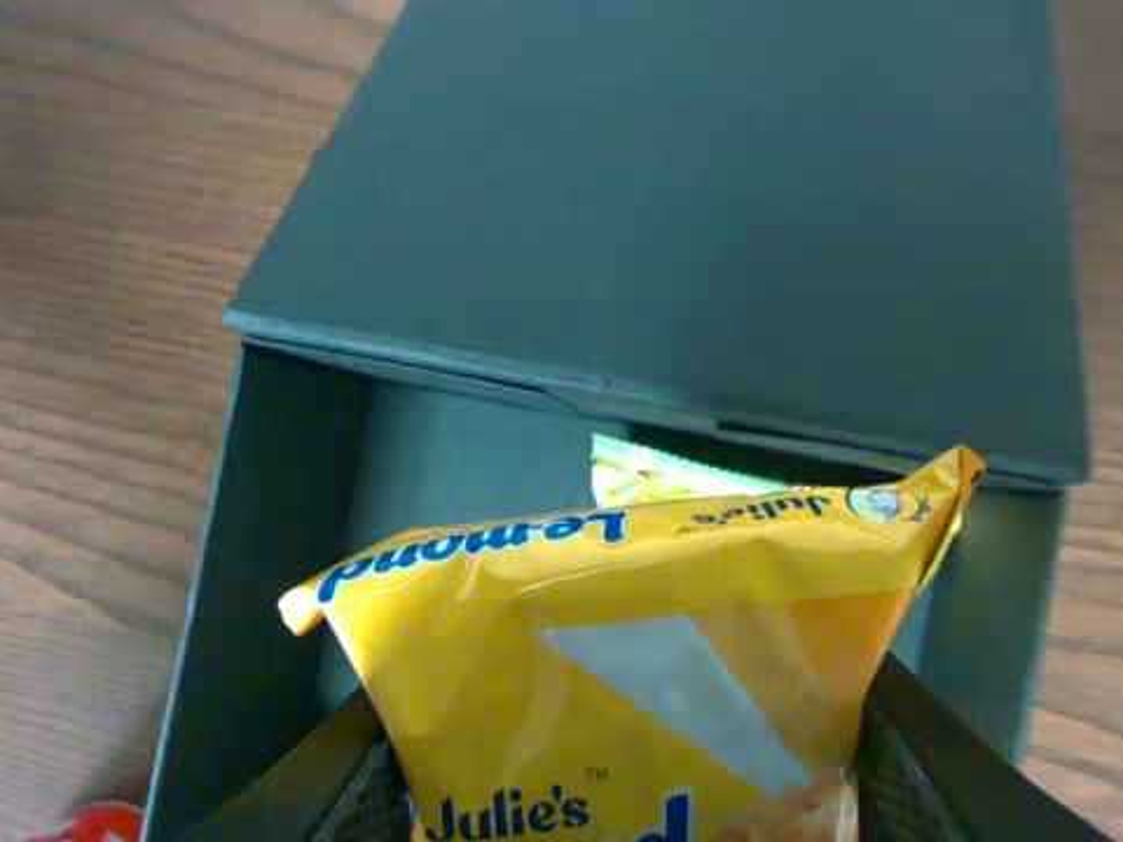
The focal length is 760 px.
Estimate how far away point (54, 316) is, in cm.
27.9
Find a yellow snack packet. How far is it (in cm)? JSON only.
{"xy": [616, 658], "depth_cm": 7.0}
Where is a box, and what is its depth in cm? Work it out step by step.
Position in the image: (672, 223)
Opposite edges: (230, 419), (1082, 419)
Span in pixels = 1082 - 230 = 852 px
Physical span ≈ 19.6 cm
Depth = focal length × physical span / span in pixels = 760 × 19.6 / 852 = 17.5 cm
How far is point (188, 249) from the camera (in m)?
0.28
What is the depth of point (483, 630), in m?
0.07
